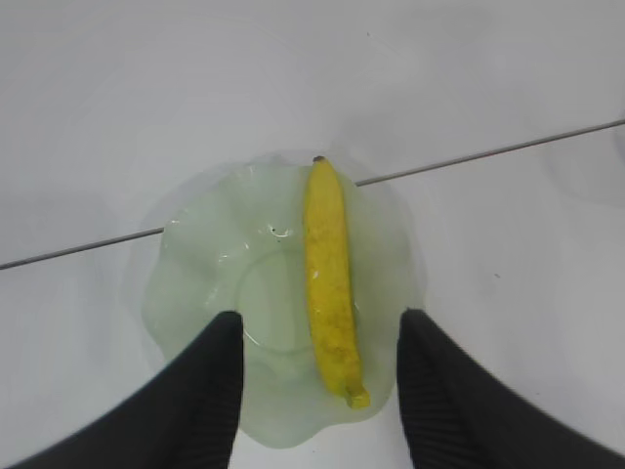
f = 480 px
(1) With the gripper opened to 5 cm, will the banana fit between the fingers?
Solution: Yes
(2) The banana, length end to end? In centimetres, please.
Solution: 19.2
(3) How far does the plate lie from the point of view of this shot? In centimetres, please.
Solution: 40.4
(4) Straight-line distance, the banana at (331, 283) to the plate at (196, 294)? In centimetres, please.
Solution: 11.4
